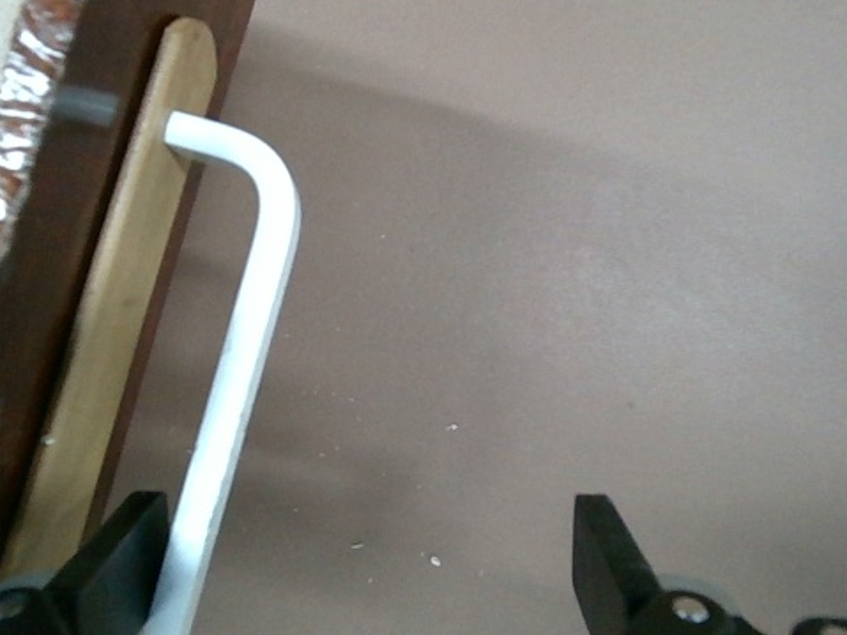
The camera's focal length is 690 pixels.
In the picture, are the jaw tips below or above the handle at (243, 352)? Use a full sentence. In the picture, the jaw tips are below the handle at (243, 352).
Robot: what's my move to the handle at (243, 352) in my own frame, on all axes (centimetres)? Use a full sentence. Relative to the jaws and in their own frame, the handle at (243, 352) is 2.4 cm to the left, 4.8 cm up and 2.2 cm back.
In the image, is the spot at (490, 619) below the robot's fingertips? Yes.
